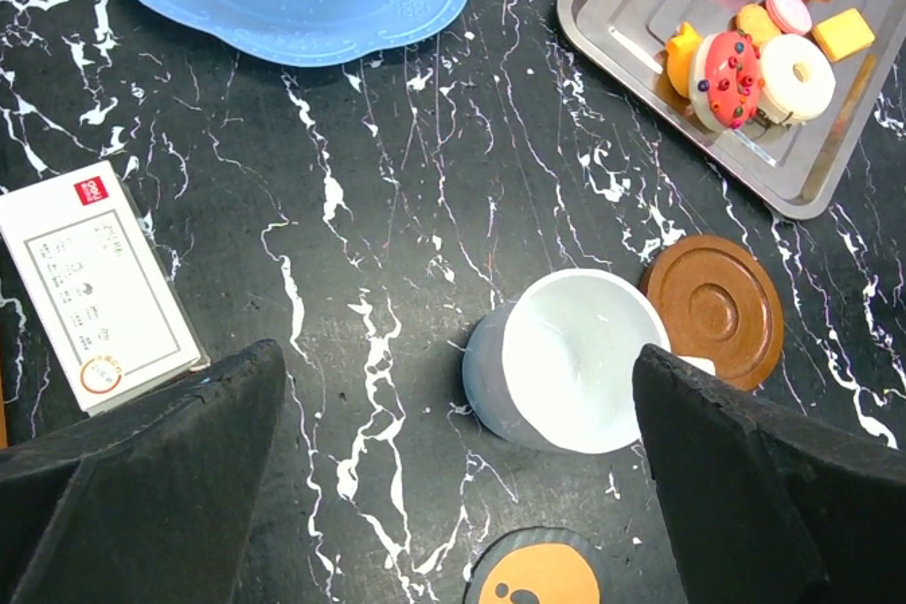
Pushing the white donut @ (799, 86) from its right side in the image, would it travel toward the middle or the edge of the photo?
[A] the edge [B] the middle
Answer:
B
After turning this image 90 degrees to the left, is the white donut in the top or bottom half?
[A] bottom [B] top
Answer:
B
